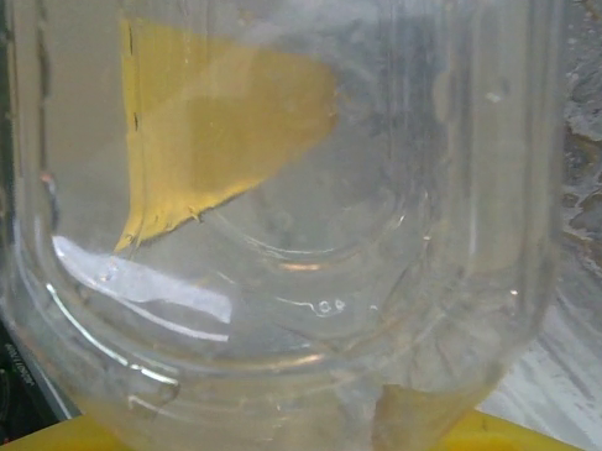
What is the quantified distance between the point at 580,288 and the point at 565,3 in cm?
13.8

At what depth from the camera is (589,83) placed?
8.93 inches

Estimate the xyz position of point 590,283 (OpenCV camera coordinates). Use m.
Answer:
(0.121, 0.024, 0.208)

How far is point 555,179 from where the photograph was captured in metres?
0.22

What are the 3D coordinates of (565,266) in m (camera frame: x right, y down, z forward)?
(0.114, 0.018, 0.213)

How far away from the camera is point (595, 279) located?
0.680 ft

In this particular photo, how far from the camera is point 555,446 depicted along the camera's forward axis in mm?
69

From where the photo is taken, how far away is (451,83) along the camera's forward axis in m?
0.17

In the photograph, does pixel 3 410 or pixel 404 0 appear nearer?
pixel 404 0

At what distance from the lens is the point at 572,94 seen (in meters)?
0.23

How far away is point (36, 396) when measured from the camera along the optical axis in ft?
1.09

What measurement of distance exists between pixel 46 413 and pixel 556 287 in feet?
1.07

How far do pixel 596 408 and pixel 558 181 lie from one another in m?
0.10

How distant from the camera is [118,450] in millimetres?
68

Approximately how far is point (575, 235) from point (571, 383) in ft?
0.20

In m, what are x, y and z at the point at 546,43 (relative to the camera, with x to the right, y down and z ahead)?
(0.118, -0.087, 0.237)

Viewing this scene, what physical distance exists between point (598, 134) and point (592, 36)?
4.9 cm

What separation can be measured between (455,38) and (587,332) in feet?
0.43

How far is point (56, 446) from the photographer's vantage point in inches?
2.68
